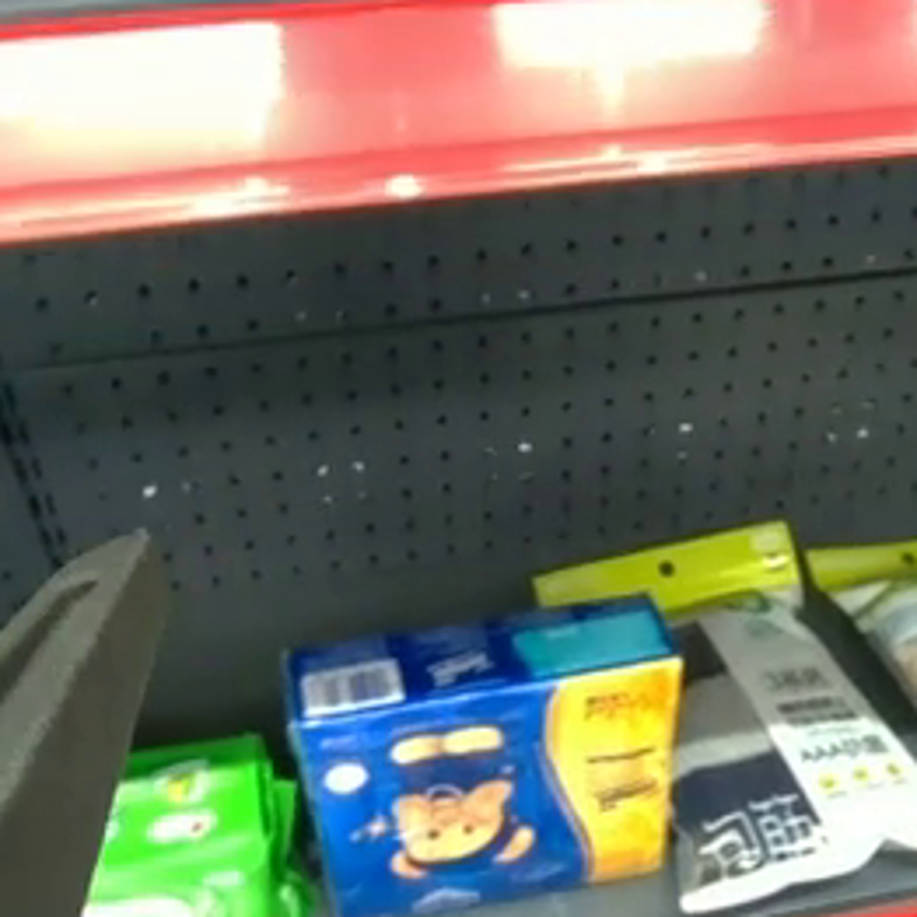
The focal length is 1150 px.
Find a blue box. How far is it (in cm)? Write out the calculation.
Position in the image: (477, 768)
Edges: (306, 791), (668, 729)
Apparent size = √((668 − 306)² + (791 − 729)²) = 367 px
Physical size ≈ 15.5 cm
Distance from the camera = focal length × physical size / apparent size = 1150 × 15.5 / 367 = 48.6 cm
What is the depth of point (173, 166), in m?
0.235
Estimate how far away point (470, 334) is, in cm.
59.1
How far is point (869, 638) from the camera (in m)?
0.667
